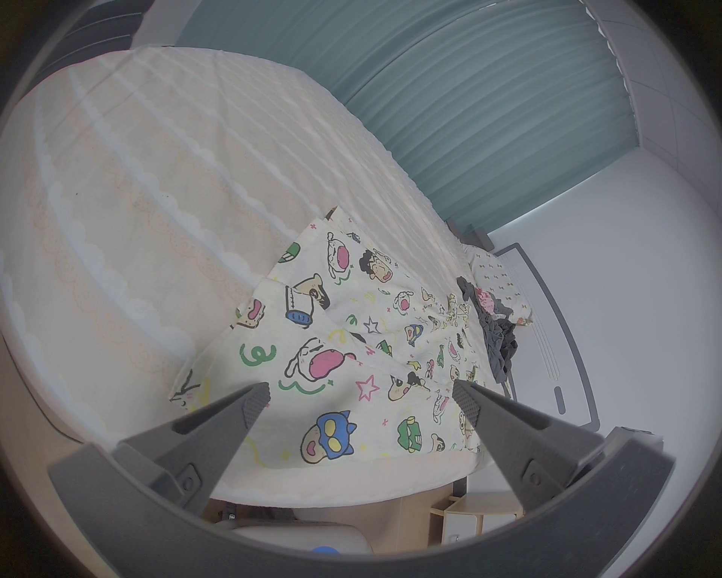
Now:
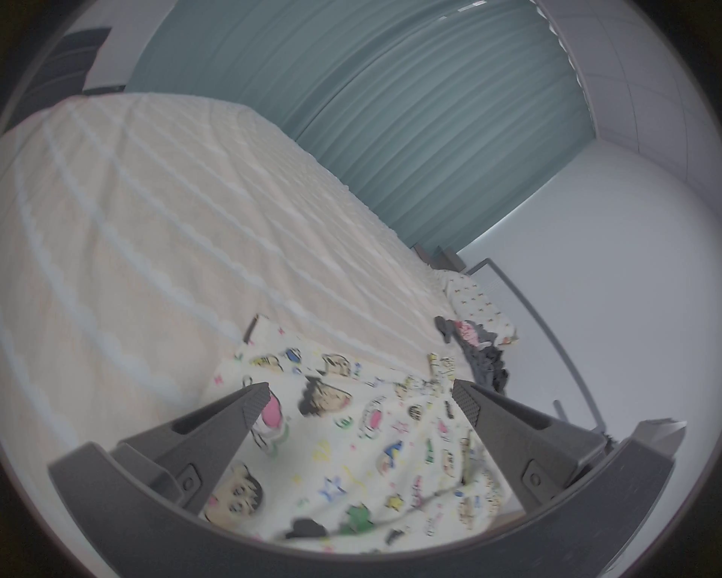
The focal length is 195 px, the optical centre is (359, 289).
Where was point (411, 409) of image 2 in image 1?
[430, 317]
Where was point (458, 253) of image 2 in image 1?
[489, 234]
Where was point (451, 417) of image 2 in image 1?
[461, 347]
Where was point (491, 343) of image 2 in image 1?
[505, 317]
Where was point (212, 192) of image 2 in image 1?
[295, 130]
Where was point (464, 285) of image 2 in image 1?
[489, 263]
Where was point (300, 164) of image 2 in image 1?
[351, 125]
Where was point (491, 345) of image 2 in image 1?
[505, 318]
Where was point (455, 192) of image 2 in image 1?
[493, 173]
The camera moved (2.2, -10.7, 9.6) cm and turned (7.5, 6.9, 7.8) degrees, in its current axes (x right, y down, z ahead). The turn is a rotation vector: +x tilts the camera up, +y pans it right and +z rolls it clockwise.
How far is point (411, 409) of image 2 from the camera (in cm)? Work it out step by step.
In image 1: (430, 317)
Lens distortion: too large to triangulate
Depth by eye ≈ 28.0 cm
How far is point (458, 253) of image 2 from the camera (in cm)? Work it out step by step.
In image 1: (489, 234)
Lens distortion: too large to triangulate
Depth by eye ≈ 178.2 cm
